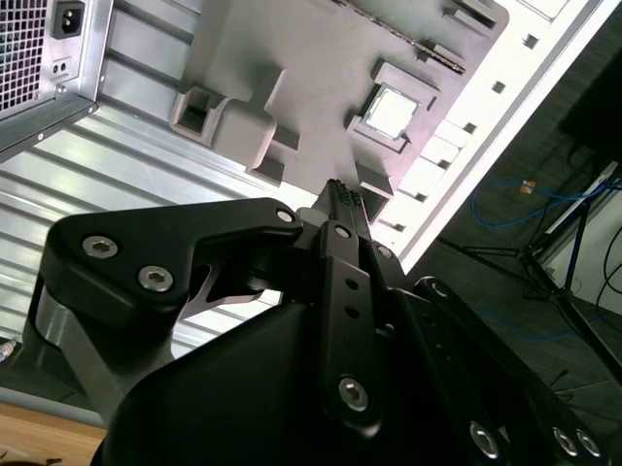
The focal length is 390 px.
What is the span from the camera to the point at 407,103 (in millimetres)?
319

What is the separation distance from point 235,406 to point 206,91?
30.8 centimetres

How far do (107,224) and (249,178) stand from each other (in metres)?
0.305

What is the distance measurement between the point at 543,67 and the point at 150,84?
1.106 ft

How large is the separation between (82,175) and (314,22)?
26.6cm

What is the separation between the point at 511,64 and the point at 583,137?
42.62 inches

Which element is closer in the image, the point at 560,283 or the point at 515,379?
the point at 515,379

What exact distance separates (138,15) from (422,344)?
336 mm

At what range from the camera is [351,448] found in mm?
60

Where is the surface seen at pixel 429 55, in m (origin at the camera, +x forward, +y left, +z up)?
(0.290, -0.090, 0.133)

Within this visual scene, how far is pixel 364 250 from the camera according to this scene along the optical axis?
5.12 inches

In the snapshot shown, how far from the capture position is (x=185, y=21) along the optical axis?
0.306 meters

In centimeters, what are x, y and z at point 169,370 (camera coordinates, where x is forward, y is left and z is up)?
(6.2, 2.3, -2.3)

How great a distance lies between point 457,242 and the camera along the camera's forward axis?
4.726 ft

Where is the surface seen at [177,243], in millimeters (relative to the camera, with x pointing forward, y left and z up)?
(86, 30, -3)

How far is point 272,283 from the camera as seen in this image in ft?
0.372

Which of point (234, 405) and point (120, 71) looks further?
point (120, 71)

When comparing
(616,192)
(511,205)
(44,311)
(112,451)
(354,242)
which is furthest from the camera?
(511,205)

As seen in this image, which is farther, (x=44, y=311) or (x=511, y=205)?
(x=511, y=205)

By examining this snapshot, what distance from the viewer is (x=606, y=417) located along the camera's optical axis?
2029 mm

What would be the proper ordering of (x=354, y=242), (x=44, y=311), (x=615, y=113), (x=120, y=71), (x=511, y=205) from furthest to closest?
(x=511, y=205) → (x=615, y=113) → (x=120, y=71) → (x=354, y=242) → (x=44, y=311)

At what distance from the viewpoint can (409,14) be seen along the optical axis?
0.967 feet

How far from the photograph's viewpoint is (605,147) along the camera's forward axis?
1075 millimetres
